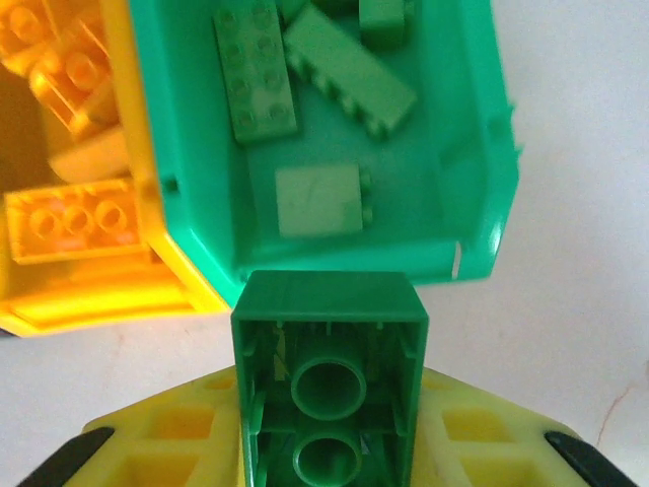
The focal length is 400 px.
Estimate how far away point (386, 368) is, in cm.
8.0
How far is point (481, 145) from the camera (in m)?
0.129
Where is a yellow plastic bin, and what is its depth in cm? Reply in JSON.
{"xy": [48, 294], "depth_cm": 19.4}
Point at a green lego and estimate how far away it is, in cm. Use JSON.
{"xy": [248, 36], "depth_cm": 18.8}
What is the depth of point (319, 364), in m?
0.081
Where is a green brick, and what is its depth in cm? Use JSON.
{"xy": [320, 197], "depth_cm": 17.8}
